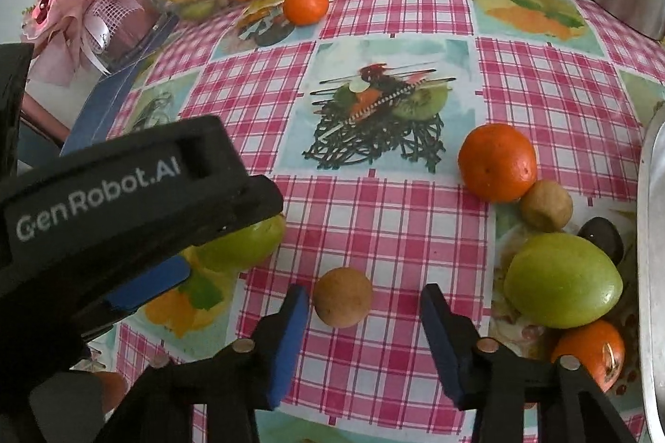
Find the true width of the small round brown fruit. Measure in millimeters. A rough figure will do. Number only.
Answer: 26
what is distance between the large orange seen at (497, 162) and the small round brown fruit seen at (344, 297)
Measure in millimeters. A rough figure will do. Number only.
Answer: 83
